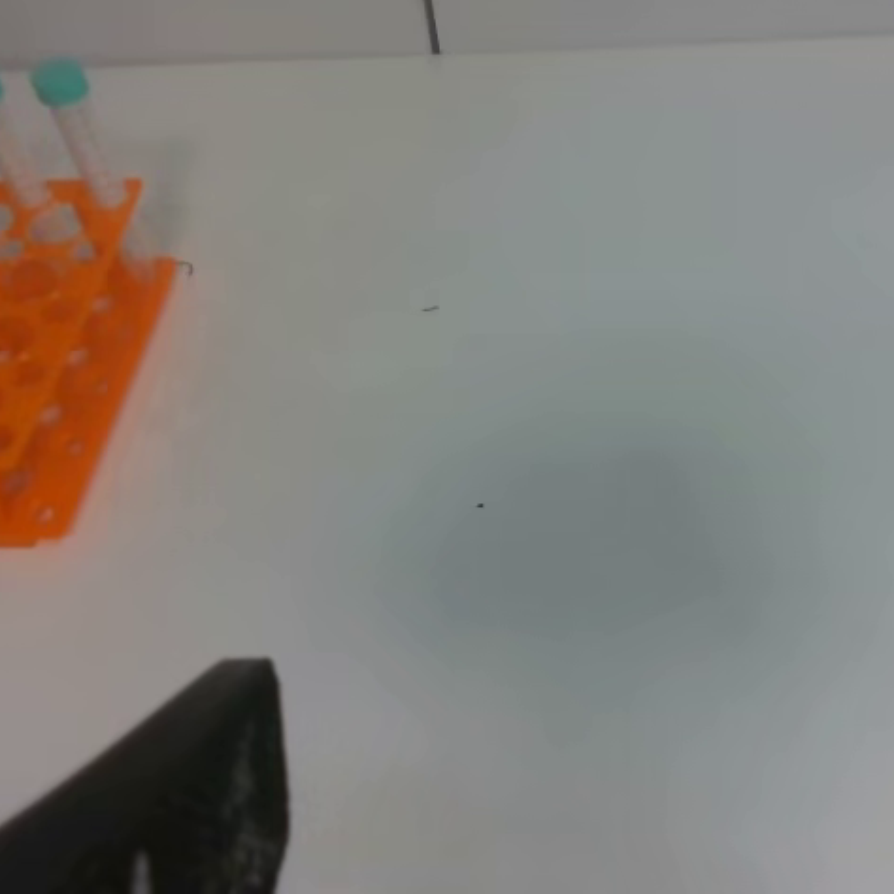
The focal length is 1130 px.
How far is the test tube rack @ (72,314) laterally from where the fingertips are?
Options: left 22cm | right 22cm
left 22cm
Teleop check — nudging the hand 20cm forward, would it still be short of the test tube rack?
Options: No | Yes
Yes
